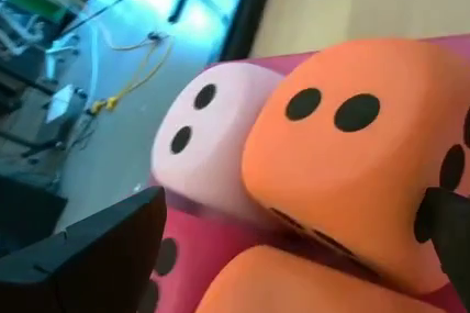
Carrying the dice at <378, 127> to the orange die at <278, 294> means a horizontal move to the left in the frame.
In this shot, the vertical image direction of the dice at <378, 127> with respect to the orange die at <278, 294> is up.
